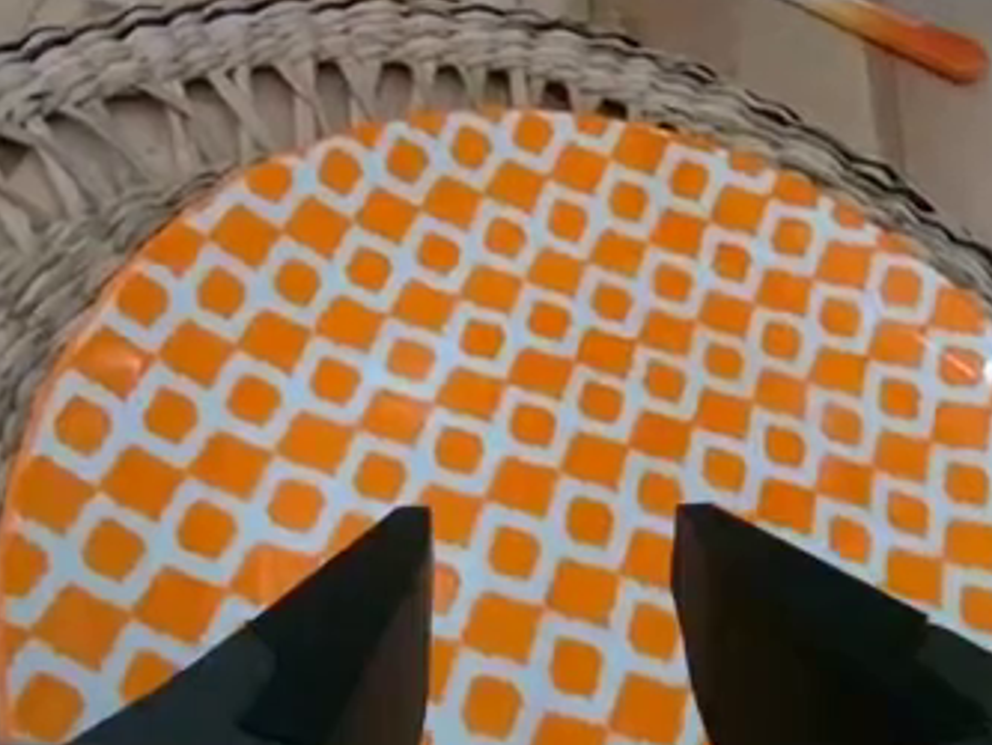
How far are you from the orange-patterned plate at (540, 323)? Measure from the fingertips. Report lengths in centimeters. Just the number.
10.8
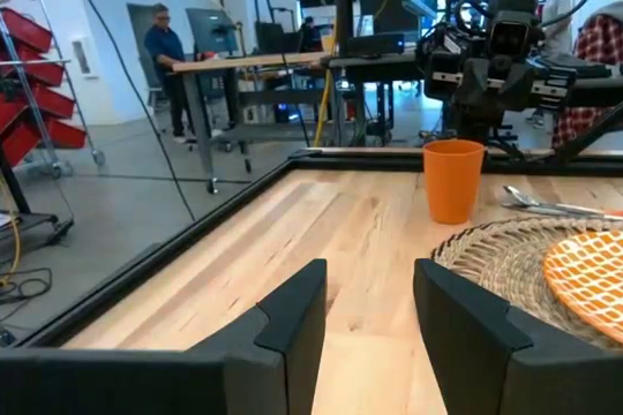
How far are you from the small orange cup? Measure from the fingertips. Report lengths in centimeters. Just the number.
37.8
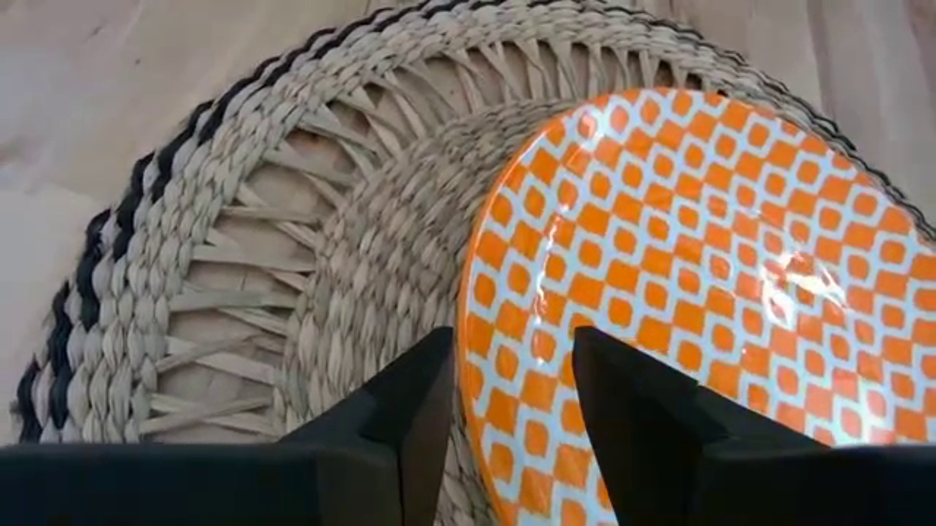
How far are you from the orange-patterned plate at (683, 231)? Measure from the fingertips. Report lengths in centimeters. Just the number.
11.1
